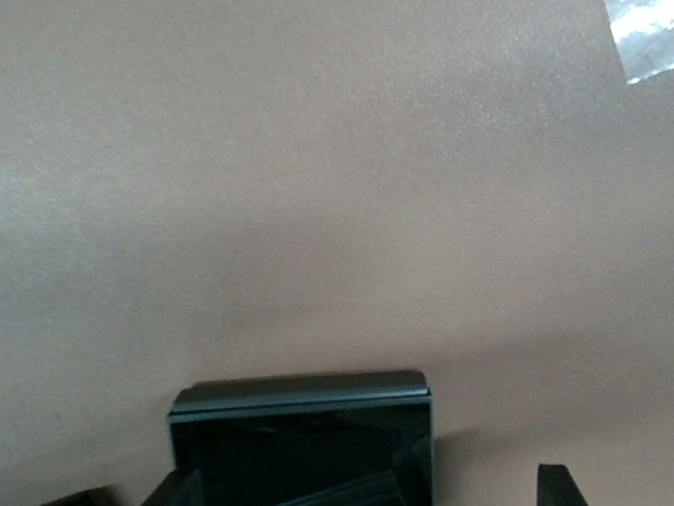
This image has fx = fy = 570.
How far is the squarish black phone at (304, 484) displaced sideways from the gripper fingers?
Left 0.019 meters.

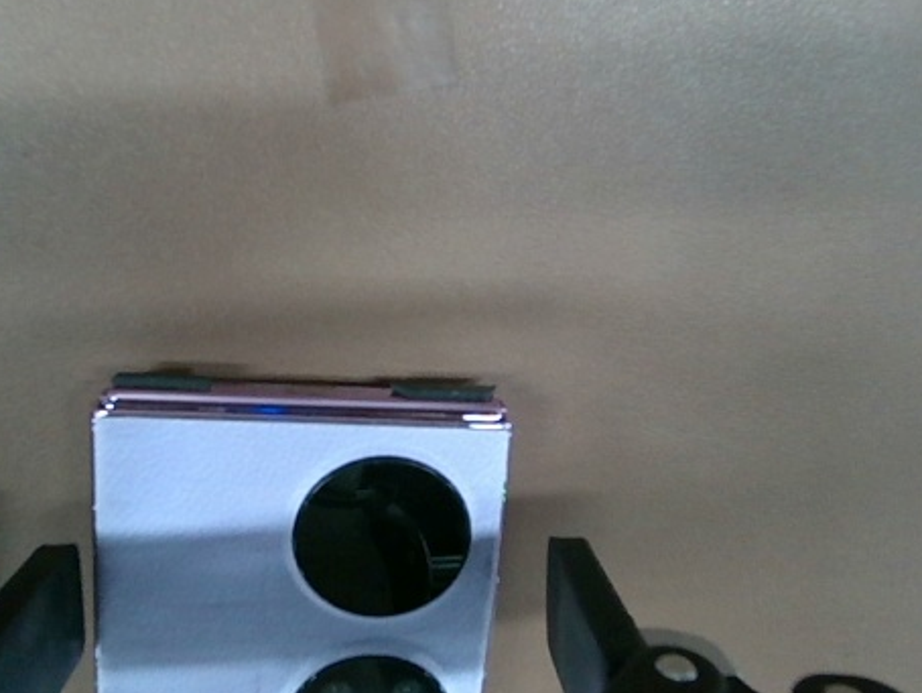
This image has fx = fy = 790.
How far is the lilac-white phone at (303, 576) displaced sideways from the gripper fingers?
Left 0.001 meters.

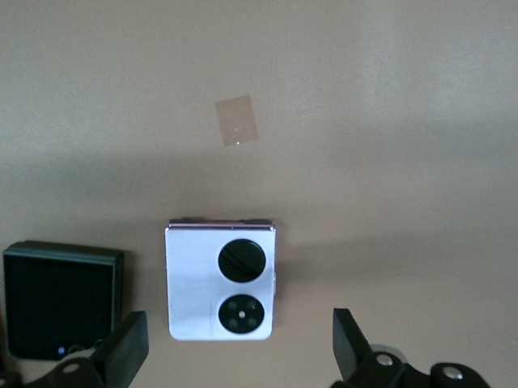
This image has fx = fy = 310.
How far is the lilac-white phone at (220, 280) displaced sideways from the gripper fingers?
Left 0.018 meters.

